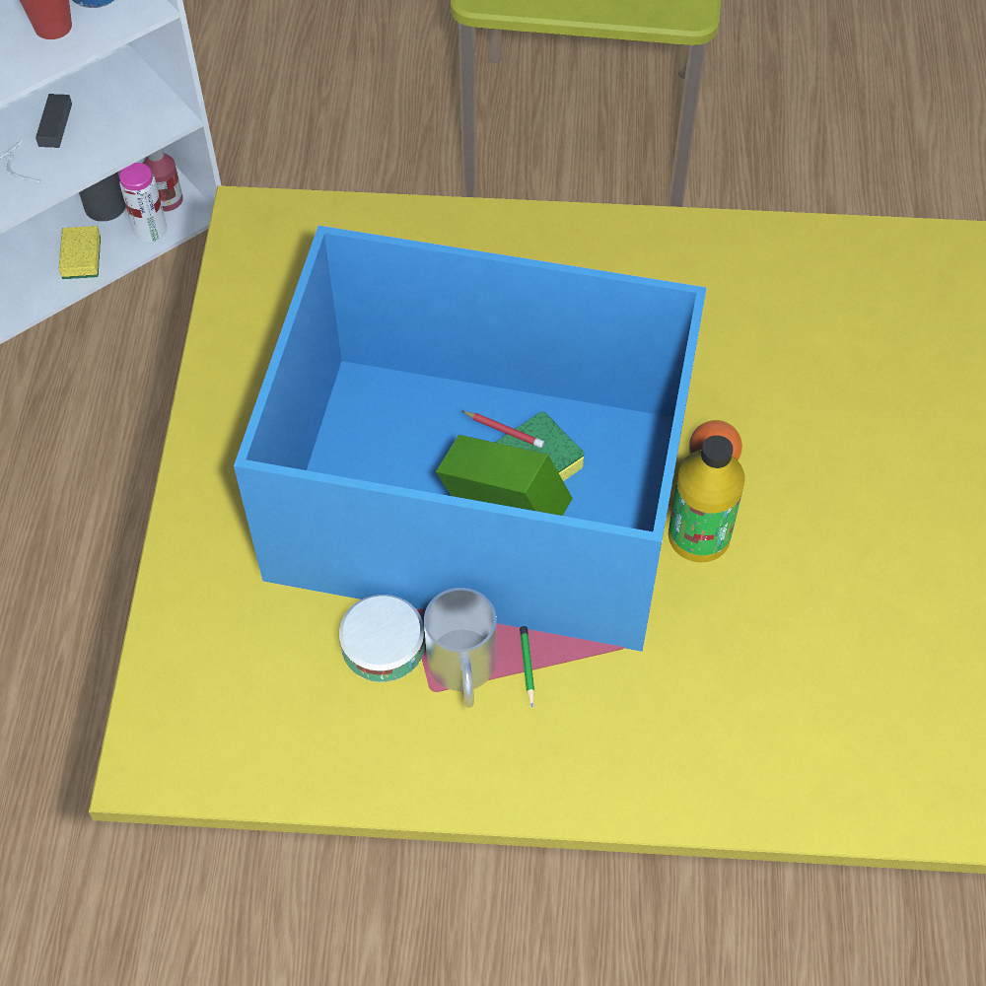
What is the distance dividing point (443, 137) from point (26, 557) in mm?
1138

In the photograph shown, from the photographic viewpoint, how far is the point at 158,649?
163.2 cm

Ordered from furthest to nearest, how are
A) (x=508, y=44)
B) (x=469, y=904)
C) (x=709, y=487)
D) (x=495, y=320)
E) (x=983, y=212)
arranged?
(x=508, y=44)
(x=983, y=212)
(x=469, y=904)
(x=495, y=320)
(x=709, y=487)

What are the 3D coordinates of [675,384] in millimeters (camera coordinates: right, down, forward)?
(197, -117, 1728)

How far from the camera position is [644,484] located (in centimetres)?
173.3

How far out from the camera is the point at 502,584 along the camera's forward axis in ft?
5.156

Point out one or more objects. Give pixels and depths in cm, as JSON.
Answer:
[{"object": "mug", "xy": [460, 629], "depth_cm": 163.6}, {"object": "pen", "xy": [505, 429], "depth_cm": 172.7}]

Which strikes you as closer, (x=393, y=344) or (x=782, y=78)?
(x=393, y=344)

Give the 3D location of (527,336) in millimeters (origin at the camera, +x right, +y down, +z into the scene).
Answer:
(36, -167, 1713)

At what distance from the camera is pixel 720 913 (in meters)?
2.284

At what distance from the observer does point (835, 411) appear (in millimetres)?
1787

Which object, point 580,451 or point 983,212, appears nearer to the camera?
point 580,451

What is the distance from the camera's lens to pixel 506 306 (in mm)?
1676

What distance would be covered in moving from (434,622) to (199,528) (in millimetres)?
293

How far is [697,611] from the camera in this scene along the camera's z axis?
1654 millimetres

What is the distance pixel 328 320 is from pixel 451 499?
348 mm

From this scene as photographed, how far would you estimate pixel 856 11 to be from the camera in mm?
3273

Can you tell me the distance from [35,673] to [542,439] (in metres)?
1.125
